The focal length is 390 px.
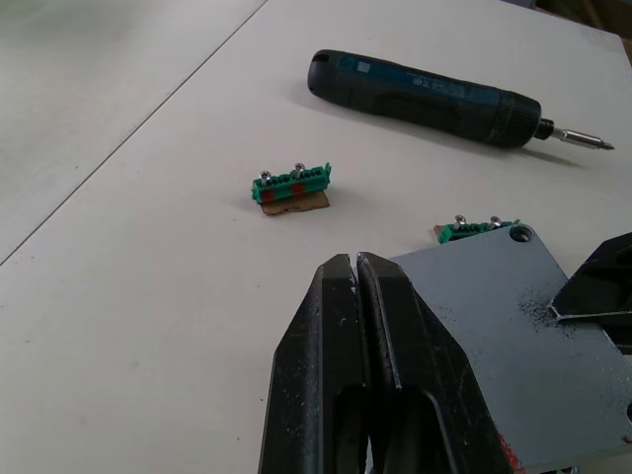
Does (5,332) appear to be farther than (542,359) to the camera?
Yes

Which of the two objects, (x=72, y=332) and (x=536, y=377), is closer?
(x=536, y=377)

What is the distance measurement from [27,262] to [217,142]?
5.03 inches

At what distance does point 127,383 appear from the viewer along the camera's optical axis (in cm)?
16.3

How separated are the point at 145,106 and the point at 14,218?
0.113 meters

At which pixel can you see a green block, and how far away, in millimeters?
[291,187], 226 millimeters

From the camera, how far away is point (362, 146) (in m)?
0.278

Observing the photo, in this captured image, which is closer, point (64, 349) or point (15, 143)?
point (64, 349)

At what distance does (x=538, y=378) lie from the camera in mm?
114

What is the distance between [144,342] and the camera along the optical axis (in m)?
0.175

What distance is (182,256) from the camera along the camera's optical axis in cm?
20.4

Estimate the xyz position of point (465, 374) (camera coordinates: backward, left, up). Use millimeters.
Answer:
(-61, -24, -22)

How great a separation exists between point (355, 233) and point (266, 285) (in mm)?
64

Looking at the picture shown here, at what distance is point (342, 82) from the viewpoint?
0.281 meters

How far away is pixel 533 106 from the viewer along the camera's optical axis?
276 millimetres

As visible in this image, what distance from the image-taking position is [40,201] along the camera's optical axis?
0.694 feet

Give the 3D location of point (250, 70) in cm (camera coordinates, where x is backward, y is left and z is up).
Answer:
(-31.2, 5.4, 13.3)

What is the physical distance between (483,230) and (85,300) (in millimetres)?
212
